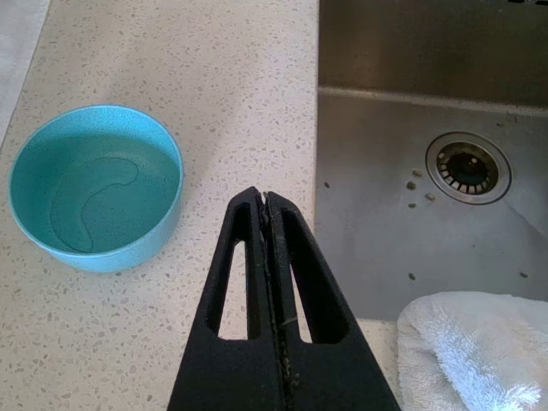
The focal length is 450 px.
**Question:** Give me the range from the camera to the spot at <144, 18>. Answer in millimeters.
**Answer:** 425 millimeters

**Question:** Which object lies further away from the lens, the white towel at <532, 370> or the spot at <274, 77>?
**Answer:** the spot at <274, 77>

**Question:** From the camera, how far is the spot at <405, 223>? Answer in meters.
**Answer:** 0.634 meters

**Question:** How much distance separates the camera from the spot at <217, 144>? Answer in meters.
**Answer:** 0.369 meters

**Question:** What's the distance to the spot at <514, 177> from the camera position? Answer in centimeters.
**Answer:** 69.1 centimeters

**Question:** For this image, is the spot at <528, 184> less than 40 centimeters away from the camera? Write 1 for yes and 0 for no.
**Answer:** 0

